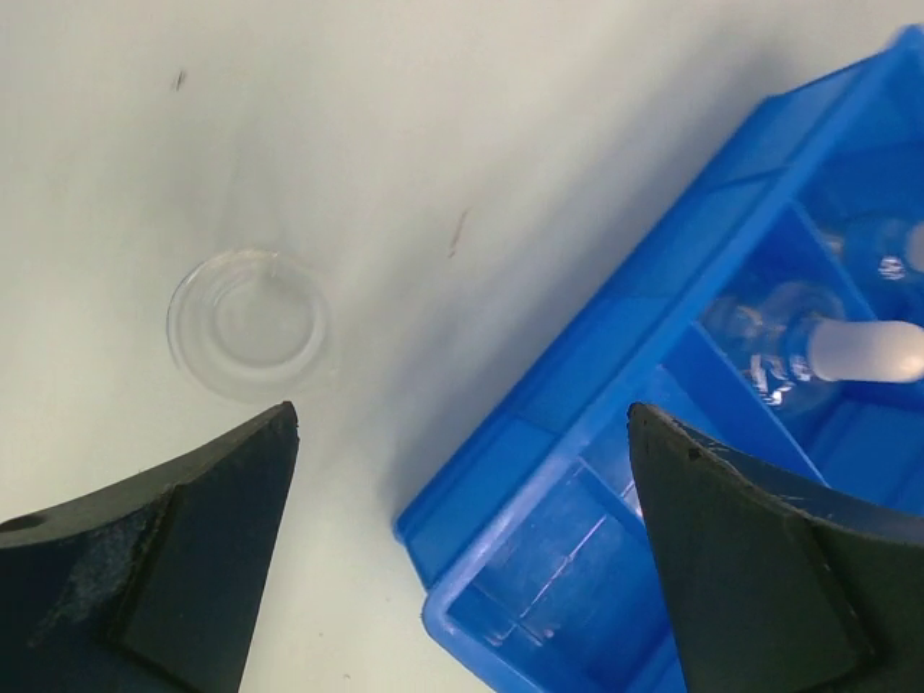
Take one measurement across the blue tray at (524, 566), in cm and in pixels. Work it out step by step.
Actual span ≈ 19.1 cm
Edge pixels: (611, 277), (863, 497)
Apparent span = √((863 - 611)² + (497 - 277)²) = 335 px
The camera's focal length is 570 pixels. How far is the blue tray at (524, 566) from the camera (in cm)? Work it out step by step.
Distance from the camera = focal length × actual span / apparent span = 570 × 19.1 / 335 = 32.5 cm
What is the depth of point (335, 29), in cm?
25.8
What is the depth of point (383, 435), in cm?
28.1
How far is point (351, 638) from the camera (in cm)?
28.5
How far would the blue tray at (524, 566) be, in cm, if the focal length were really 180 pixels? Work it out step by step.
Distance from the camera = focal length × actual span / apparent span = 180 × 19.1 / 335 = 10.3 cm
